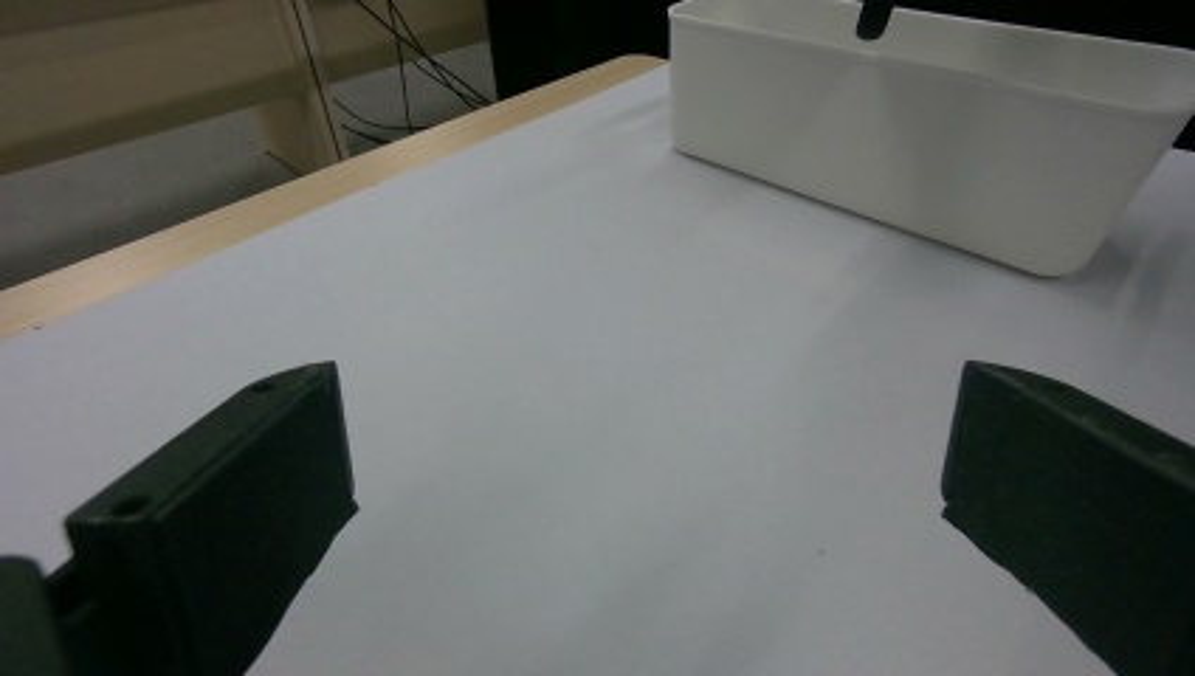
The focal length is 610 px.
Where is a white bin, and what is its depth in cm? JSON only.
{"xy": [976, 130], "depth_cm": 30.5}
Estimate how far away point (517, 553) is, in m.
0.213
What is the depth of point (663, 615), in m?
0.196
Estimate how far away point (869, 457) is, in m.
0.243
